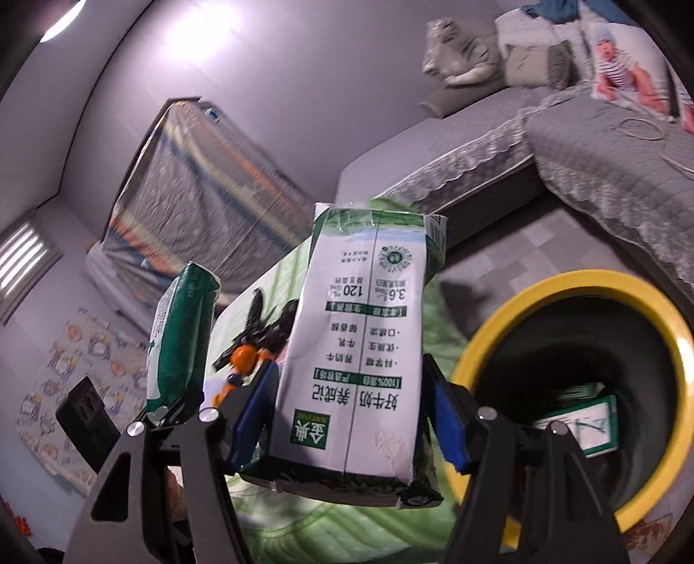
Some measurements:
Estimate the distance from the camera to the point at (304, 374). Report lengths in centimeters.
About 10.0 centimeters
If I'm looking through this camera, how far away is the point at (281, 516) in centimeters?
About 21.8 centimeters
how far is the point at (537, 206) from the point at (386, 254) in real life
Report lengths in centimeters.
About 128.0 centimeters
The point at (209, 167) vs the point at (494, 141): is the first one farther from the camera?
Yes
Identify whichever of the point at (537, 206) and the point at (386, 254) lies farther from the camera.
The point at (537, 206)
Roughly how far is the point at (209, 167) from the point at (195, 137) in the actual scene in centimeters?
About 21.9 centimeters
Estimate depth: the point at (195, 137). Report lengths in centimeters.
About 116.8 centimeters
